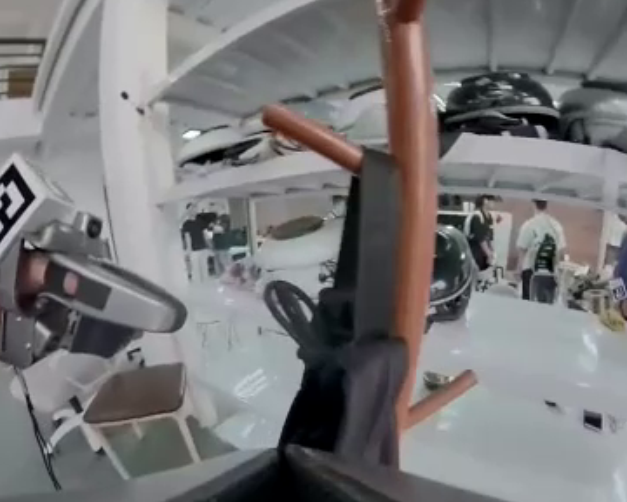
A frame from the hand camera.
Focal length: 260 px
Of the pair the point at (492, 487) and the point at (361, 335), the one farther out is the point at (492, 487).
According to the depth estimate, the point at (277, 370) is 1.269 m from the camera.
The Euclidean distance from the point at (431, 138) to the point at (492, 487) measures 0.931 m.
